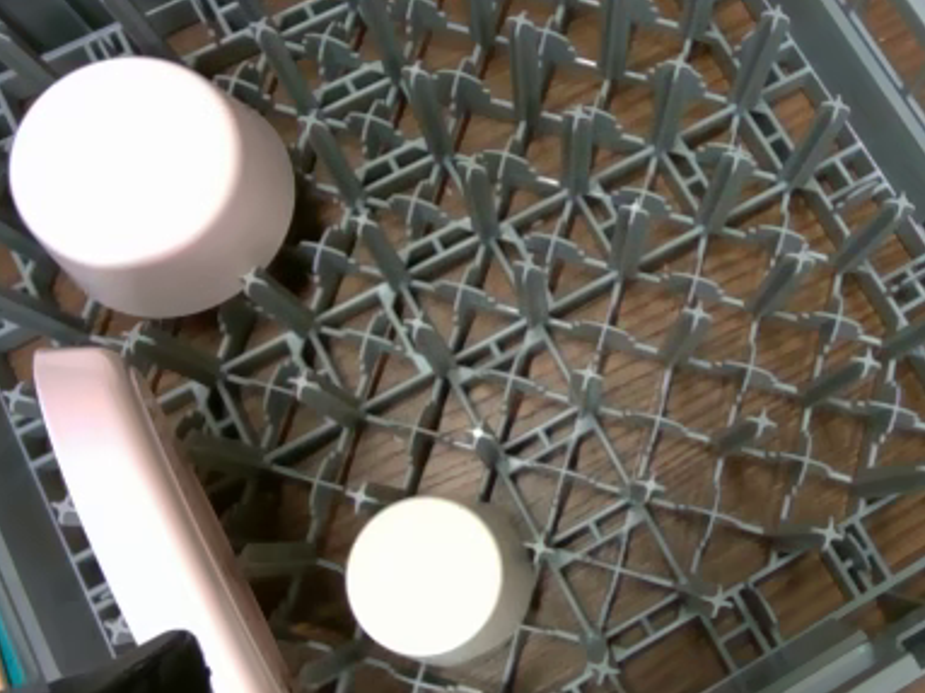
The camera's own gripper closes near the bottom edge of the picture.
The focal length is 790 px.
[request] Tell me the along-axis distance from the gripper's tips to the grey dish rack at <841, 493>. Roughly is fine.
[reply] 27 cm
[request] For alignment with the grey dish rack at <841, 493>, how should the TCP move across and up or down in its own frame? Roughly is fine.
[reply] 13 cm to the right, 14 cm down
